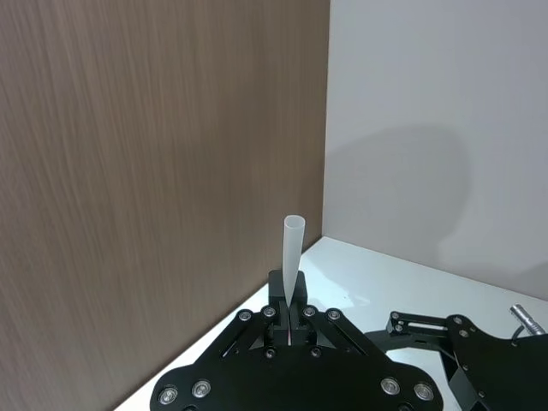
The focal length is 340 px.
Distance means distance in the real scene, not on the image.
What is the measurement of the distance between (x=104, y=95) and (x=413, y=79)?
1.498 ft

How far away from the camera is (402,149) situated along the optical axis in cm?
58.9

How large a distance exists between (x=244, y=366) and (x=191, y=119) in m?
0.326

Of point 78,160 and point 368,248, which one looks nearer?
point 78,160

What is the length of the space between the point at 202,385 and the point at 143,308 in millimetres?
315

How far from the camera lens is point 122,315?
1.217ft

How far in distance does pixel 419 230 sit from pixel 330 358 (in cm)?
56.4

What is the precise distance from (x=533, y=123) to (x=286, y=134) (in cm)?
35.6

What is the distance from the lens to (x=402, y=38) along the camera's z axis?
52.5cm

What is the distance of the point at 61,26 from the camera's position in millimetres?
263

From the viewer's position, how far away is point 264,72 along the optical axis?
18.66 inches

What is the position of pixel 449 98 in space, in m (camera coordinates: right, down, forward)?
(0.273, -0.170, 0.519)

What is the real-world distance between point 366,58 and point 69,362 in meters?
0.591

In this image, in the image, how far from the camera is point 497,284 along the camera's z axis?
0.582m

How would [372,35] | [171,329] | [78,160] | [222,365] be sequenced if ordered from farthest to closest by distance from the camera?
[372,35]
[171,329]
[78,160]
[222,365]

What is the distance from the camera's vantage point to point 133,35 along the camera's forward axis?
312 millimetres

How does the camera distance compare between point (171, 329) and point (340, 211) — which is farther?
point (340, 211)

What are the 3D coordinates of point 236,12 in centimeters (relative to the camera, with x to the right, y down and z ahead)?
(-4.5, -23.8, 40.9)

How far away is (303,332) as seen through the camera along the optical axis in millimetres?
152

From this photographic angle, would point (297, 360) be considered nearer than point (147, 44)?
Yes

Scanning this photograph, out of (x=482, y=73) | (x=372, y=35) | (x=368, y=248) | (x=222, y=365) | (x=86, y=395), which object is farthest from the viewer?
(x=368, y=248)

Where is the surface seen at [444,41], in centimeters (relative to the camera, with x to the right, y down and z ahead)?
(25.5, -24.6, 49.5)

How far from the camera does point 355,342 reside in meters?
0.139
